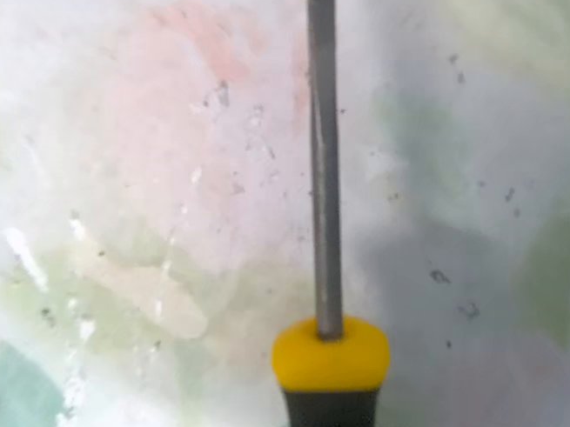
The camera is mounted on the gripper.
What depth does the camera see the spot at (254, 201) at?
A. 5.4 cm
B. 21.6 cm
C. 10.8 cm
C
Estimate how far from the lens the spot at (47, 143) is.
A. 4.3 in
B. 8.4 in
A
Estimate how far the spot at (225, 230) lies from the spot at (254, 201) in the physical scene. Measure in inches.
0.3 in
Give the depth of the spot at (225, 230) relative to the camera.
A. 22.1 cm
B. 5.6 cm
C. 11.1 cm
C
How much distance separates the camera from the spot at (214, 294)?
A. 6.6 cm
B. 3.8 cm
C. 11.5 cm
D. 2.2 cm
C
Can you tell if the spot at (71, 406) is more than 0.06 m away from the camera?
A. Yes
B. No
A
